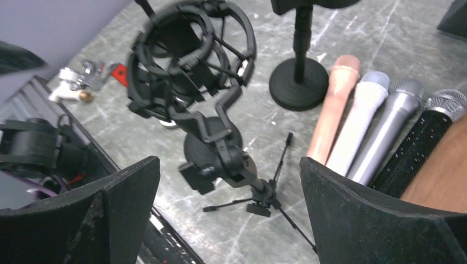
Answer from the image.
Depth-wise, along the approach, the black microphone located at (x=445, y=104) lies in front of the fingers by 17.2 cm.
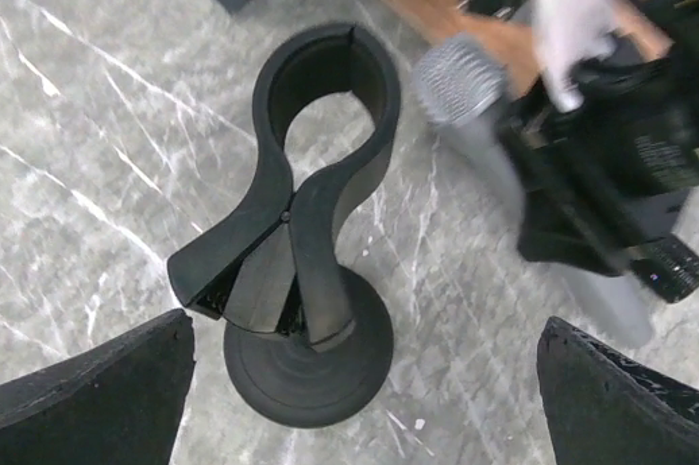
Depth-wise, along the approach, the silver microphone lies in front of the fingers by 17.5 cm.
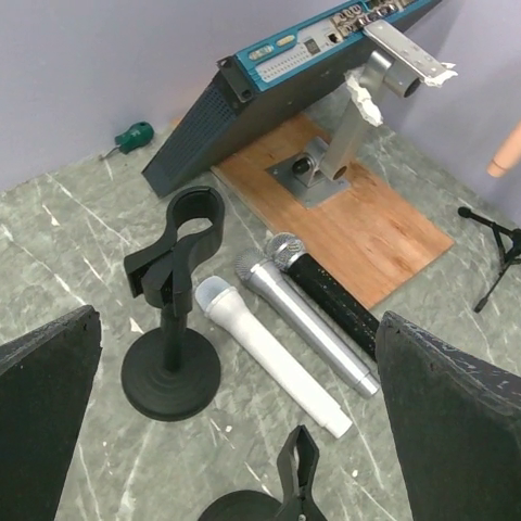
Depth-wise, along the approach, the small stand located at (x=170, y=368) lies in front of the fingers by 15.1 cm.
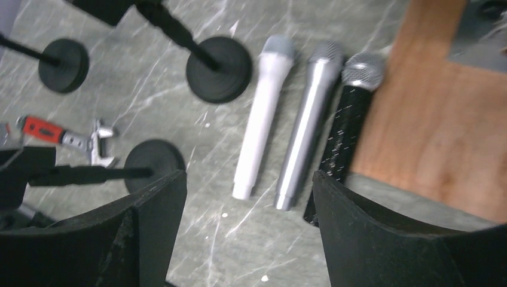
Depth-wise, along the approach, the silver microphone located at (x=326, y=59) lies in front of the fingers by 21.5 cm.
